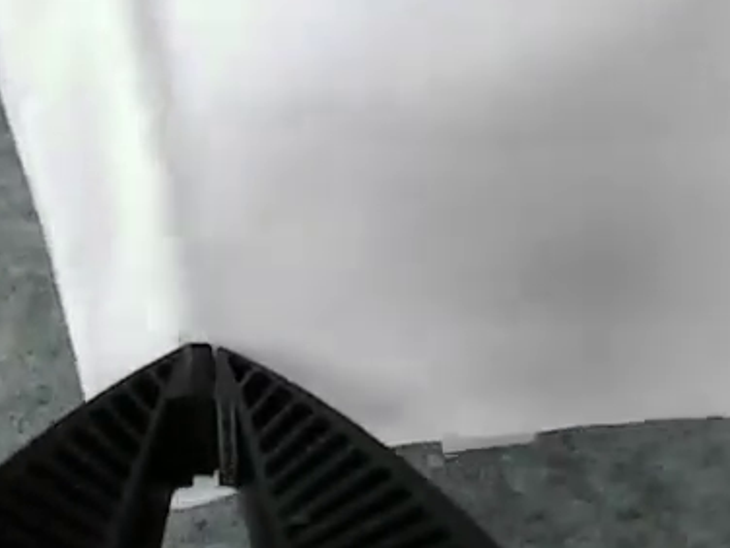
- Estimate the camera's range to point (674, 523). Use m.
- 0.163 metres, roughly.
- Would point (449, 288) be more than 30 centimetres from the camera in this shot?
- no
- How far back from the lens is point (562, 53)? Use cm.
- About 12.2 centimetres.
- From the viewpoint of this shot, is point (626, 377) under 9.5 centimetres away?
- no
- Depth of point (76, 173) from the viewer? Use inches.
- I'd say 4.8 inches.
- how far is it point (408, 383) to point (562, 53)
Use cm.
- Estimated: 5.6 centimetres.
